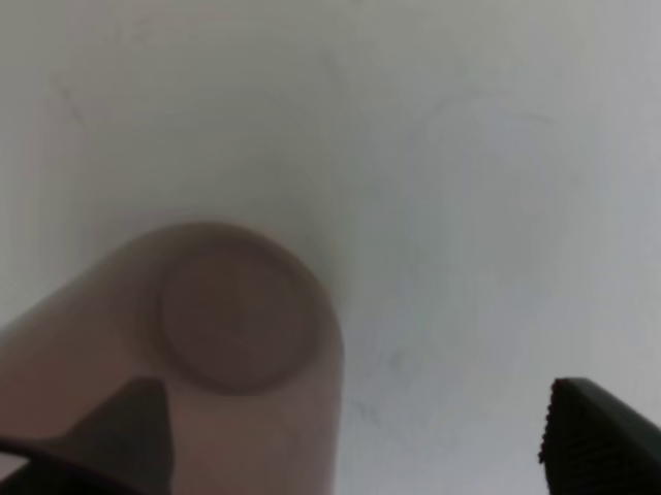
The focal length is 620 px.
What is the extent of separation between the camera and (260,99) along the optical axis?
0.135 meters

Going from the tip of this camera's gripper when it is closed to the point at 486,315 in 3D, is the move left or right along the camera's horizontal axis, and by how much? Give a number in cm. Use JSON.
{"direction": "right", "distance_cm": 3.2}

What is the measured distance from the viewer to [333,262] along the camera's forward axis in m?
0.146

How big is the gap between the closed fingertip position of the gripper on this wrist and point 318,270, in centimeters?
3.6

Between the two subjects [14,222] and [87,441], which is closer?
[87,441]

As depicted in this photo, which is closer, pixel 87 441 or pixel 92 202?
pixel 87 441

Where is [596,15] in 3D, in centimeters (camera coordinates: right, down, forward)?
(5.1, -4.6, 12.4)

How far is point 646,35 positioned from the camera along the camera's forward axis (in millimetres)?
124

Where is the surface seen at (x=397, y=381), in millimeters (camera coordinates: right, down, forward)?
(15, 32, 154)

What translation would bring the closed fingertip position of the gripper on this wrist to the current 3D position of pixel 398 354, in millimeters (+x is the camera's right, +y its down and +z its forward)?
(12, -5, 28)

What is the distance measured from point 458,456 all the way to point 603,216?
2.71 inches

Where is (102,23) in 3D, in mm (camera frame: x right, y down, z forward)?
(-49, -48, 134)

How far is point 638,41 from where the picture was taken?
125 mm

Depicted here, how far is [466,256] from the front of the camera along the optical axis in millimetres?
142

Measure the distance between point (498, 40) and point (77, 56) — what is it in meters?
0.089

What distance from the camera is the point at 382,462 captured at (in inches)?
6.34

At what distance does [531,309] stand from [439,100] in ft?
0.172

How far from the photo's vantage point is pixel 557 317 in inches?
5.70

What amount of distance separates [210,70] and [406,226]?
0.054 meters

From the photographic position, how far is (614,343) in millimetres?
146

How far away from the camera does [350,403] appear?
159 mm

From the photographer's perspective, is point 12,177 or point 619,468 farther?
point 12,177

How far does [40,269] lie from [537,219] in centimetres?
11.8

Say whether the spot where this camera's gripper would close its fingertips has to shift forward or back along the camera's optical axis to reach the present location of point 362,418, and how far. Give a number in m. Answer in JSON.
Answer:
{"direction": "forward", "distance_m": 0.035}

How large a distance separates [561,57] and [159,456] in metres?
0.112
